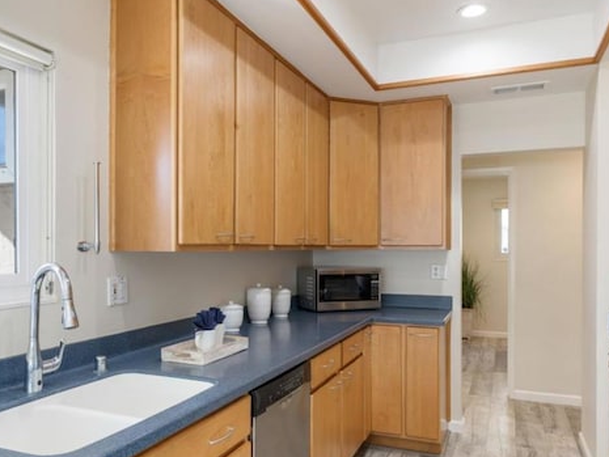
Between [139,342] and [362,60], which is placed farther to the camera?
[362,60]

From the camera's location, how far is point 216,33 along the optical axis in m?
2.19

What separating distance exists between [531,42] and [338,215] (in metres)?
1.53

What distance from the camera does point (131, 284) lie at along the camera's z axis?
214cm

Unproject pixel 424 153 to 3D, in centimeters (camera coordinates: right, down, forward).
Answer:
(82, -51, 369)

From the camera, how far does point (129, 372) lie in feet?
5.97

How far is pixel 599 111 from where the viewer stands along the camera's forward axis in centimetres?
308

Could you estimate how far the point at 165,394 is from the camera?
177 centimetres

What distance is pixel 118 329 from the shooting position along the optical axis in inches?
80.9

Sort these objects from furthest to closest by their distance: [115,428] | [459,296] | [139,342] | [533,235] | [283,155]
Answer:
1. [533,235]
2. [459,296]
3. [283,155]
4. [139,342]
5. [115,428]

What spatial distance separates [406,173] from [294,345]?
5.78ft

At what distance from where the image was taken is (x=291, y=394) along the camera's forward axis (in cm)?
211

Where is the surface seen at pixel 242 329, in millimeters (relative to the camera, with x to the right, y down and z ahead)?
(-343, 560, 2872)

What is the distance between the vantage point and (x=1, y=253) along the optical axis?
1678 mm

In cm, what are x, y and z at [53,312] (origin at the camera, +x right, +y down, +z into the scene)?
(-88, 29, 176)

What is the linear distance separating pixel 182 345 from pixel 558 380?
150 inches

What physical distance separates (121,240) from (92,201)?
0.18 metres

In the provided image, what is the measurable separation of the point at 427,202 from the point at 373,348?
106cm

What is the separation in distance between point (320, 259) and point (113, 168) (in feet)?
8.02

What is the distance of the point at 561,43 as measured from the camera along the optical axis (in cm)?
313

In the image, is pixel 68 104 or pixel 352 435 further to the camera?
pixel 352 435

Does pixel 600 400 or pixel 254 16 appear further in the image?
pixel 600 400

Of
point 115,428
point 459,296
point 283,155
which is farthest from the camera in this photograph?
point 459,296
